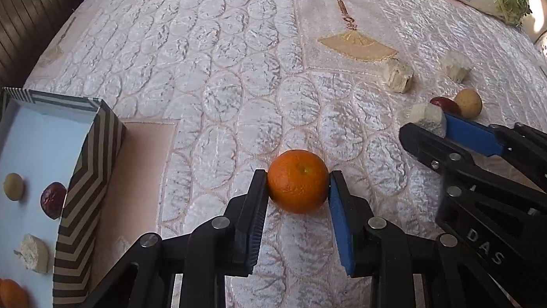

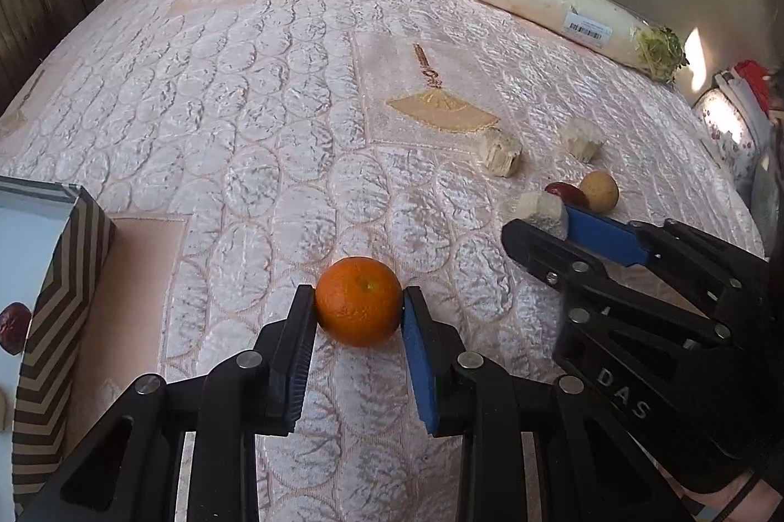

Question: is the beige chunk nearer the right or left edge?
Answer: right

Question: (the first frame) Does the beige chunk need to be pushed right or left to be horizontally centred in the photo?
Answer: left

